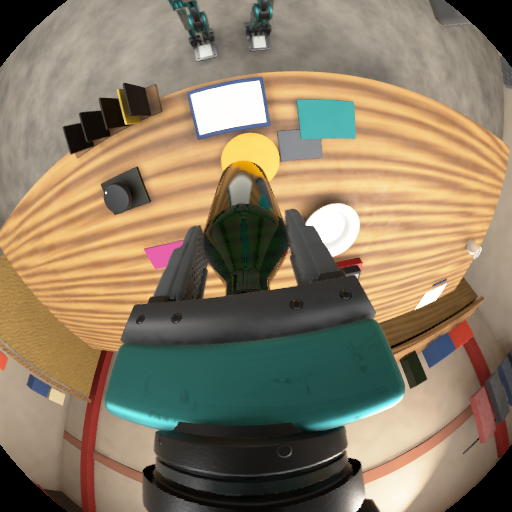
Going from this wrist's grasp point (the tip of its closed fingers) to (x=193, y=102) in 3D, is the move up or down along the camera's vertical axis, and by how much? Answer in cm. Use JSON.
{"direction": "up", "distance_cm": 23.8}

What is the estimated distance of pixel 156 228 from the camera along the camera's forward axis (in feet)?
1.335

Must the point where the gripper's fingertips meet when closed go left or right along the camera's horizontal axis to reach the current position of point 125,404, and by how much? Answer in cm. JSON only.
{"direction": "left", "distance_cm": 3.1}

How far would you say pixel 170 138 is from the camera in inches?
11.33

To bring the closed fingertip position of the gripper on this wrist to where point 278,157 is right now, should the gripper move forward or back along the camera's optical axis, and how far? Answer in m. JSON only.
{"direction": "forward", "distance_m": 0.174}

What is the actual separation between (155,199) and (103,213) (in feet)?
0.529

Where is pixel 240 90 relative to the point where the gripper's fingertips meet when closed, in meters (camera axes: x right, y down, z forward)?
(-0.017, -0.253, 0.080)

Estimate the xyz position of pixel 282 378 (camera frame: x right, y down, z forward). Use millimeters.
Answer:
(7, 32, 42)

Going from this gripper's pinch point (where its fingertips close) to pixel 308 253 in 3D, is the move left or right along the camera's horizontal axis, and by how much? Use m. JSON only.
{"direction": "right", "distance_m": 0.036}

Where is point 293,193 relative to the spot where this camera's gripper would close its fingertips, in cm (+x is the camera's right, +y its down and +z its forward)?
(8.8, -11.2, 23.0)

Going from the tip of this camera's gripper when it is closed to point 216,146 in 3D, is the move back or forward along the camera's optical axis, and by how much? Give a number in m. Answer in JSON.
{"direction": "forward", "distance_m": 0.158}

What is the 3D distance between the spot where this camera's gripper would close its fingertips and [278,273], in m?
0.387

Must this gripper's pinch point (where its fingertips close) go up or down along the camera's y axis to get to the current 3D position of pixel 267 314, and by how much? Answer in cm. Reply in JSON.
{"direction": "down", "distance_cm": 3.8}

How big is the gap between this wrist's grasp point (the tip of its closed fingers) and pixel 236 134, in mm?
251

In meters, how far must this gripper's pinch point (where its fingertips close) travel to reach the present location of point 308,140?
0.275

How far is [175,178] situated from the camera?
0.340 m

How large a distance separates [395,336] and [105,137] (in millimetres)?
1782

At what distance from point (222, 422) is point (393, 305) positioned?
99.1 centimetres

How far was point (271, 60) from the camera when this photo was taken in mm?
626

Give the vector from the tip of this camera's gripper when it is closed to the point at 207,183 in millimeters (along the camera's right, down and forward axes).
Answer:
(-88, -125, 203)
